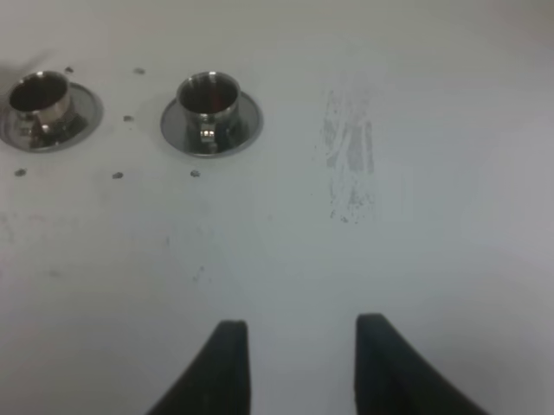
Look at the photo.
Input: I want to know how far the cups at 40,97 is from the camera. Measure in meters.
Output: Roughly 0.495 m.
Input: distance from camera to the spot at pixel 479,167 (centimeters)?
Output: Roughly 46.6 cm.
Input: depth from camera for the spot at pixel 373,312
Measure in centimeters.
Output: Roughly 38.3 cm.
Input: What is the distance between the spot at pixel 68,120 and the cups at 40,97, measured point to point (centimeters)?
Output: Roughly 3.4 cm.
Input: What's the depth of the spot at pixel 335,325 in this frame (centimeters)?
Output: Roughly 37.7 cm.
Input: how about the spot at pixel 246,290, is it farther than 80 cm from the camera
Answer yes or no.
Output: No.
